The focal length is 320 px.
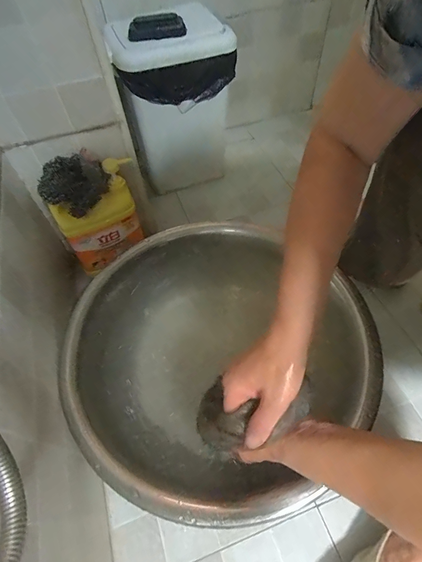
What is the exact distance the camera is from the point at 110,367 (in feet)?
1.77

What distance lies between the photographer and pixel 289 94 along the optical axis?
3.538 feet

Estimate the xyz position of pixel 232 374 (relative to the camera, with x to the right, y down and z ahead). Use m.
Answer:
(0.021, 0.092, 0.318)

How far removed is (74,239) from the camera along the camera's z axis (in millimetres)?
596

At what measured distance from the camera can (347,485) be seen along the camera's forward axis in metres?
0.27

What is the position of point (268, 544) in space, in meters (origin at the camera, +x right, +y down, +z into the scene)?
(0.081, 0.370, 0.452)

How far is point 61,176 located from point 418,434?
2.411 feet

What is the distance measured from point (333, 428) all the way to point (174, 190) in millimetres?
762

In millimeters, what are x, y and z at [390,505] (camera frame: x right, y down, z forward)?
(134, 167, 241)

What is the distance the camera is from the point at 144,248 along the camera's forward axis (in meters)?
0.59

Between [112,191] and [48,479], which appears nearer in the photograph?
[48,479]

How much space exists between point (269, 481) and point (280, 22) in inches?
48.61

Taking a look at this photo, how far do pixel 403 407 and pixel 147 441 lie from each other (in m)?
0.43

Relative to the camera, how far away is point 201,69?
0.68 metres

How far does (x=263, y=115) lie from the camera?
41.16 inches

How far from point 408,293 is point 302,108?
763 millimetres

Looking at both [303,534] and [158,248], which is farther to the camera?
[158,248]

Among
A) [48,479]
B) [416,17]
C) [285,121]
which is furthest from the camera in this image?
[285,121]

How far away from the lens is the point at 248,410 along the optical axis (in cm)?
31.6

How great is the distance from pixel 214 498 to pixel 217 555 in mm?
146

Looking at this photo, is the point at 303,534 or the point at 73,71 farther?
the point at 73,71

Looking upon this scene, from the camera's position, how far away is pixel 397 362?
604 millimetres

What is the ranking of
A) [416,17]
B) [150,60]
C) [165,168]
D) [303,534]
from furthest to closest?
[165,168] → [150,60] → [303,534] → [416,17]
